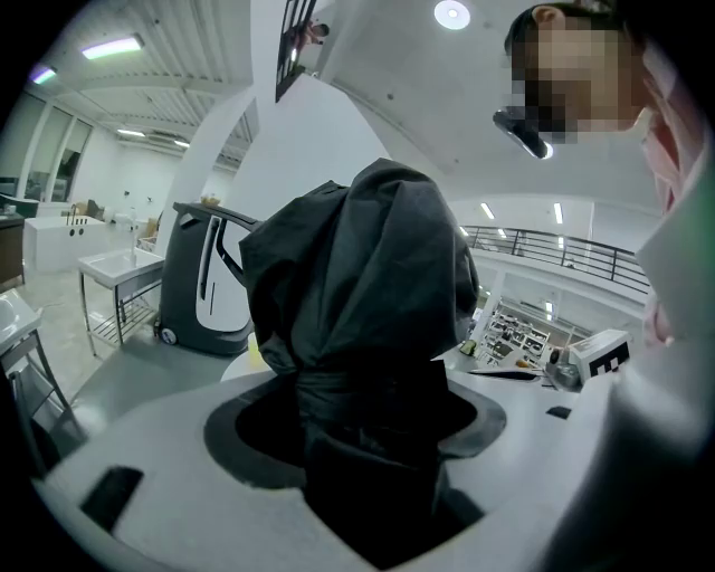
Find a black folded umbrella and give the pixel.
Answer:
[370, 280]

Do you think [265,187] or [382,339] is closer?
[382,339]

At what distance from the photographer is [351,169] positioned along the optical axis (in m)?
2.357

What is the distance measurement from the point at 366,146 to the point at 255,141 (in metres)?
1.733

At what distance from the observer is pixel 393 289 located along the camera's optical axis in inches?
2.90

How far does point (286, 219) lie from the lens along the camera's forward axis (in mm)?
87

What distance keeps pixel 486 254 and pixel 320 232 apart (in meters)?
5.545

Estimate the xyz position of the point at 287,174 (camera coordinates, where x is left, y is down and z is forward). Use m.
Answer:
(1.002, -1.573, 2.045)

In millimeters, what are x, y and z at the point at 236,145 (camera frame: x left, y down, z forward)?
(2616, -3001, 2519)

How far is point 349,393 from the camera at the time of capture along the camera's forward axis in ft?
0.253

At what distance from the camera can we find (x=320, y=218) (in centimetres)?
8.7

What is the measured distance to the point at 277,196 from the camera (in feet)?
6.823

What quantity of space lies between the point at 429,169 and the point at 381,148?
14.556 ft

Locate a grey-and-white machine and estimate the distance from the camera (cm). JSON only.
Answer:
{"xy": [207, 286], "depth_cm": 90.7}

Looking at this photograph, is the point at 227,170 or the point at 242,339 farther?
the point at 227,170

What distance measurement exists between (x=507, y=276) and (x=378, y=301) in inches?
217.23

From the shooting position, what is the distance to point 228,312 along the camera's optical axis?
102.1 cm

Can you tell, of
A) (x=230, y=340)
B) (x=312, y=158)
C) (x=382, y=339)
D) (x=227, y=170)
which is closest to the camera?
(x=382, y=339)

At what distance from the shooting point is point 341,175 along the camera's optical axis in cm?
233.4
